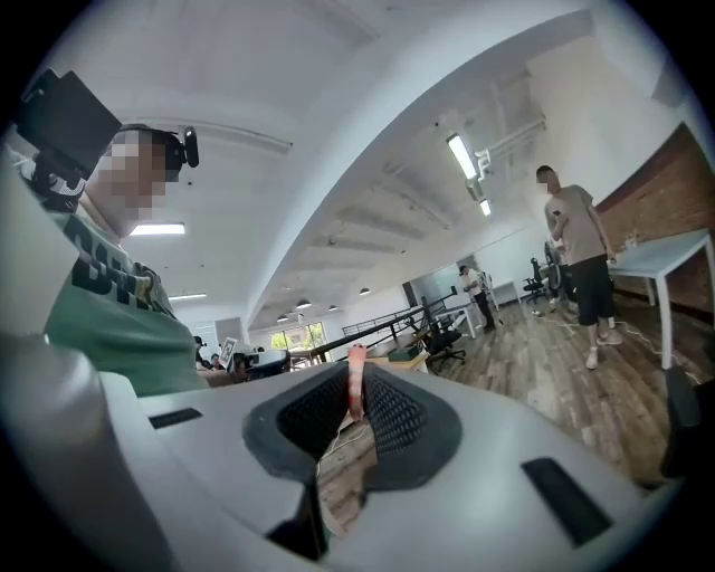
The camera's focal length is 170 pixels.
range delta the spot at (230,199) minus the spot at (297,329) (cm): -583
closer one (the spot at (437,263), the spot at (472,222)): spot at (472,222)
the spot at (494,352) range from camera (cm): 216
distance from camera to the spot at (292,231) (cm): 176
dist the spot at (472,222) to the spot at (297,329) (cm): 905
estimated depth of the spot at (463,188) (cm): 360
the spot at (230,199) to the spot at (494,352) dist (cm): 515
